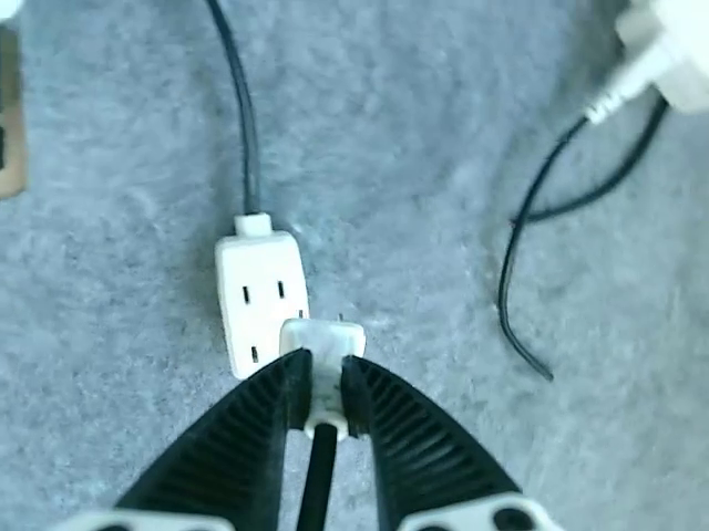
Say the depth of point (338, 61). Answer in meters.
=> about 0.180 meters
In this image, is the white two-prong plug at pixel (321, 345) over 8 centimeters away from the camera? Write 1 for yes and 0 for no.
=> 1
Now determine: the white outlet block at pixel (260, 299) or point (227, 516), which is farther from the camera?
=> the white outlet block at pixel (260, 299)
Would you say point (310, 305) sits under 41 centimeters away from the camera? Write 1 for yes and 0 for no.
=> 1
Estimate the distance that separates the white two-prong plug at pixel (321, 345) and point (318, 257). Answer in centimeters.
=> about 6.6 centimeters
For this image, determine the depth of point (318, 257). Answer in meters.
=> about 0.192 meters
